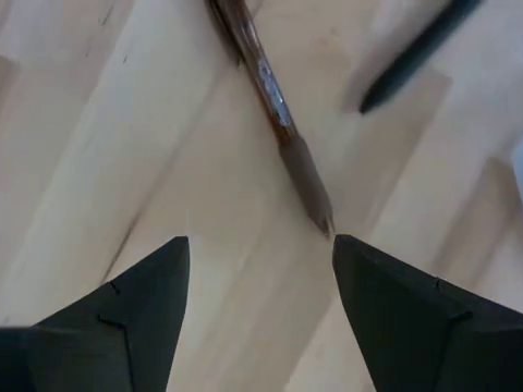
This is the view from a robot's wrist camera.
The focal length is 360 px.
Knock the black pen at (410, 60) into the brown pen at (260, 71): which way does the brown pen at (260, 71) go on camera, right or left?

left

In a mirrored, selfie-style preview of this shot, which way from the black pen at (410, 60) is the brown pen at (260, 71): left or right?

right

